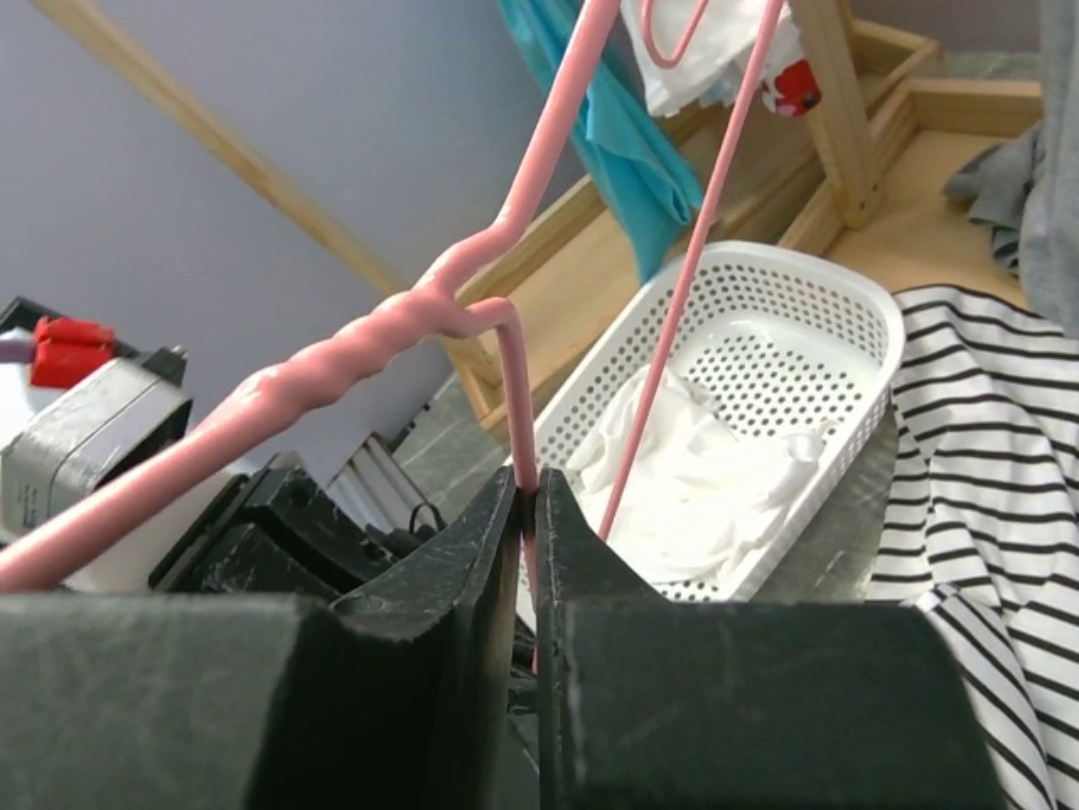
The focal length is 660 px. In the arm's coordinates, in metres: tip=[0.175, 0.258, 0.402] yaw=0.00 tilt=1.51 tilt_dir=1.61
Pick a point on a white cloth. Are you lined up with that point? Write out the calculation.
White cloth: pixel (710, 490)
Where the gripper would land if lowered straight down: (891, 738)
Gap right in the picture ≈ -0.073 m
Gap up in the picture ≈ 0.171 m
Picture right, in the arm's axes = (cos(yaw), sin(yaw)) = (cos(0.00), sin(0.00)) = (1.000, 0.000)
Picture up, in the arm's axes = (-sin(yaw), cos(yaw)) = (0.000, 1.000)
Move = gap right · picture right + gap up · picture up = -0.073 · (1.000, 0.000) + 0.171 · (0.000, 1.000) = (-0.073, 0.171) m
Goal = tip + move = (0.175, 0.258) + (-0.073, 0.171) = (0.102, 0.429) m
Length of the move = √((-0.073)² + 0.171²) = 0.186 m
Lined up (within 0.02 m)? 0.186 ≥ 0.02, so no
